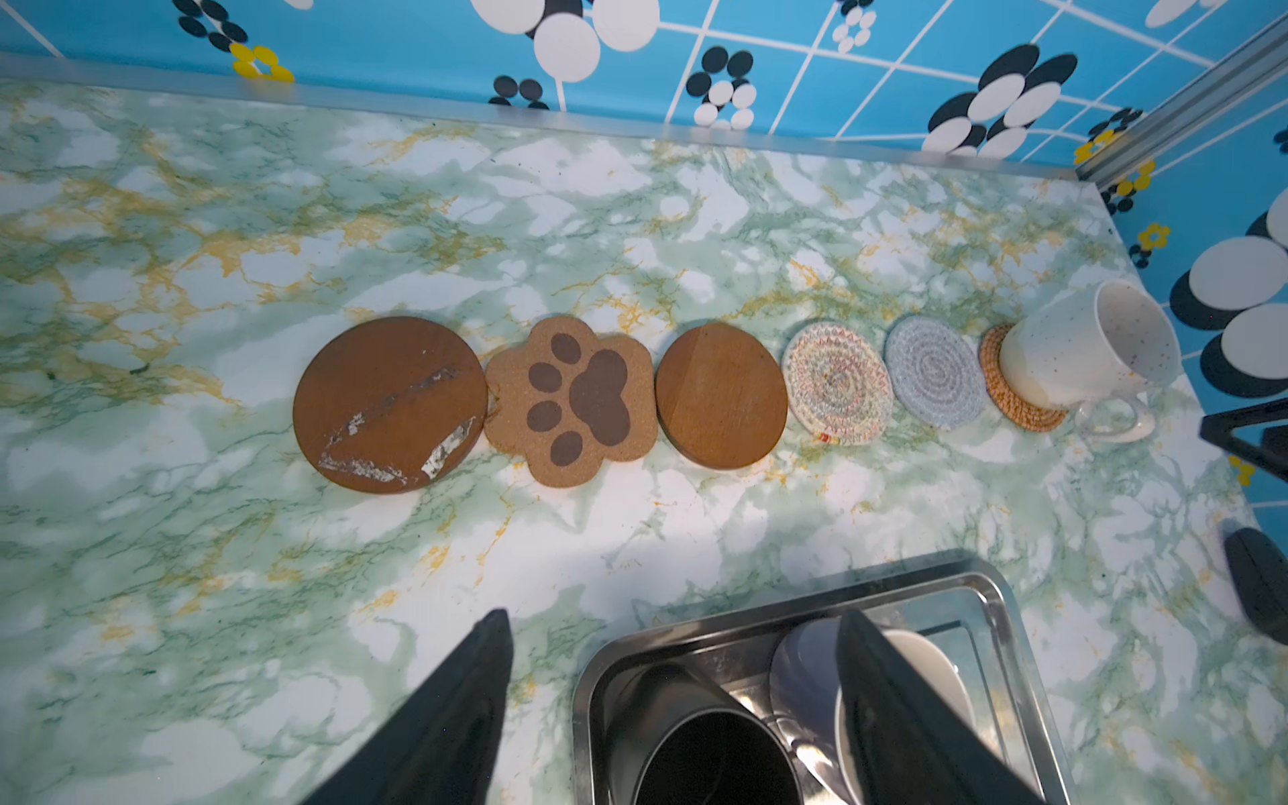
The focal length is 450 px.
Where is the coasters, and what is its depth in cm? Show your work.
Location: (722, 394)
Endpoints: (688, 331), (754, 463)
Size in pixels = √((754 - 688)² + (463 - 331)²) = 148 px
Real size ≈ 11.0 cm
Depth = focal length × real size / size in pixels = 450 × 11.0 / 148 = 33.4 cm
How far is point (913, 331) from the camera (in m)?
0.433
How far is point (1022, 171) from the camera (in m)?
0.574
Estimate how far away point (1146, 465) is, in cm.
46.5
